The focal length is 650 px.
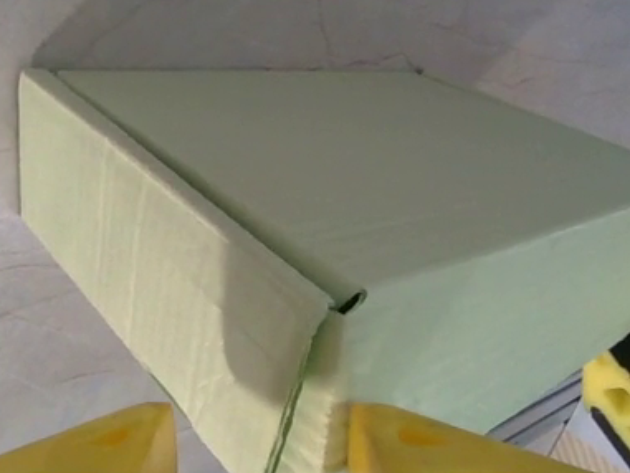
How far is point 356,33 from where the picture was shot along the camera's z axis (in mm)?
212

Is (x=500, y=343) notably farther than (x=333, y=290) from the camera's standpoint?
Yes

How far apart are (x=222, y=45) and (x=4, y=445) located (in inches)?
5.39

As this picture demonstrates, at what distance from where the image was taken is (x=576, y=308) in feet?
0.487

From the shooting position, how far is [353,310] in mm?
85

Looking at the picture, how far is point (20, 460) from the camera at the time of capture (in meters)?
0.071

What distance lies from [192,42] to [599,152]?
11.5cm

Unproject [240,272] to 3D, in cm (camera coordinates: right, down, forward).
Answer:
(-1.1, 0.5, 9.3)

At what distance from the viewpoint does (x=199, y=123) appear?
0.132 m

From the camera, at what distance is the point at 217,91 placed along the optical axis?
0.514ft

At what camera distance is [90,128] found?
0.119 m

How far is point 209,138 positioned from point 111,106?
0.023m

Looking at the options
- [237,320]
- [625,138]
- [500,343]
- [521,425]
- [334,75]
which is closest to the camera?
[237,320]

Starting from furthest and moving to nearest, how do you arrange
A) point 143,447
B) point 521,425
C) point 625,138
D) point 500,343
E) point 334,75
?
point 521,425, point 625,138, point 334,75, point 500,343, point 143,447

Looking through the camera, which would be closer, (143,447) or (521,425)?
(143,447)

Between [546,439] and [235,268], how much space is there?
669 millimetres

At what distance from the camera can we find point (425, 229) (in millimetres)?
109

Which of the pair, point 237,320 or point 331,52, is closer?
point 237,320

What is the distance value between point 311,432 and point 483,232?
0.046m

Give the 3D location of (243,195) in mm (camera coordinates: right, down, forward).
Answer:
(-12, -7, 104)

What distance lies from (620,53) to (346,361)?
0.340m

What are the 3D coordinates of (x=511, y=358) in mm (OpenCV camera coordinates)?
(38, 24, 133)

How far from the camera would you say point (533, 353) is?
0.141m
